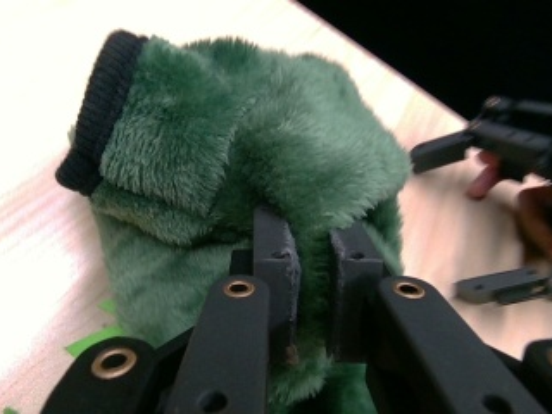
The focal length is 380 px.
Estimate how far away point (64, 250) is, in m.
0.16
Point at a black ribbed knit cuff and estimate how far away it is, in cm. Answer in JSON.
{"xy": [78, 176], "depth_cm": 10.7}
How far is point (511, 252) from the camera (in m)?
0.27
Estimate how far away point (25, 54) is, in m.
0.21
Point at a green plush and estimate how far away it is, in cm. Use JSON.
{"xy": [225, 126], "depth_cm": 10.2}
